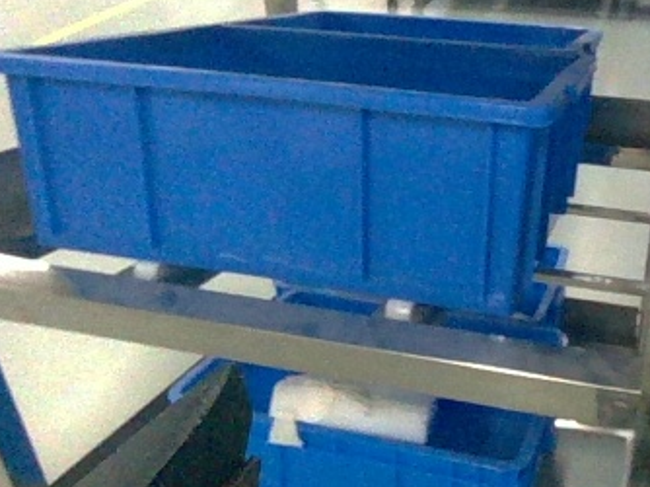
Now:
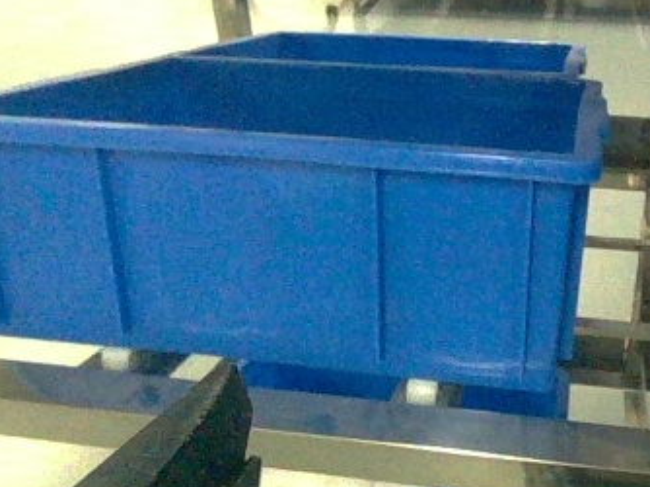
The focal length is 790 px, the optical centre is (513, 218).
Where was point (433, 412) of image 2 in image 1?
[406, 326]
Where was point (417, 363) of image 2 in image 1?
[394, 283]
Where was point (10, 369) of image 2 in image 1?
[59, 272]
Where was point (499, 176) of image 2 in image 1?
[464, 118]
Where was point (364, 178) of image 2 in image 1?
[352, 117]
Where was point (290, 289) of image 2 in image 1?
[290, 214]
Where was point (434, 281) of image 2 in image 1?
[411, 211]
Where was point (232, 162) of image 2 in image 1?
[244, 101]
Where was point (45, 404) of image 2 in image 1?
[84, 301]
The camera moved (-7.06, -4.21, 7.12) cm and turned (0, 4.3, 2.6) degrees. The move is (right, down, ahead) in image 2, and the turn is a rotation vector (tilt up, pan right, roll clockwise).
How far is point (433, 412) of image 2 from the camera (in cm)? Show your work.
In image 1: (406, 326)
Lens distortion: small
Corrected for the turn = (406, 326) rotated by (0, -4.3, -2.6) degrees = (350, 334)
Shift in x = 350 - 433 = -83 px
Pixels from centre = 350 - 513 = -163 px
Depth = (focal length * move right - pixels from centre * move ahead) / shift = (790 * (-7.06) - (-163) * 7.12) / (-83) = (-5577.4 - (-1160.56)) / (-83) = -4416.84 / (-83) = 53.2 cm
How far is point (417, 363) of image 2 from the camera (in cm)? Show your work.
In image 1: (394, 283)
Lens distortion: small
Corrected for the turn = (394, 283) rotated by (0, -4.3, -2.6) degrees = (336, 291)
Shift in x = 336 - 417 = -81 px
Pixels from centre = 336 - 513 = -177 px
Depth = (focal length * move right - pixels from centre * move ahead) / shift = (790 * (-7.06) - (-177) * 7.12) / (-81) = (-5577.4 - (-1260.24)) / (-81) = -4317.16 / (-81) = 53.3 cm
